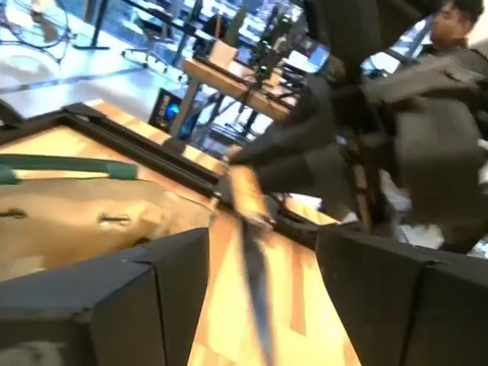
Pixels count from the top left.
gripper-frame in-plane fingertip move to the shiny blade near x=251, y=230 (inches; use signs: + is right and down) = [-0.1, 1.1]
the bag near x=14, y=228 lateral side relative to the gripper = left
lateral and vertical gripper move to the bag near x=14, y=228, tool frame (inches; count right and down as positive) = [-6.3, 1.8]
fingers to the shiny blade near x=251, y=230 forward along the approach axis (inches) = 2.5
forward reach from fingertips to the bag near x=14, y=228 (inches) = 3.9
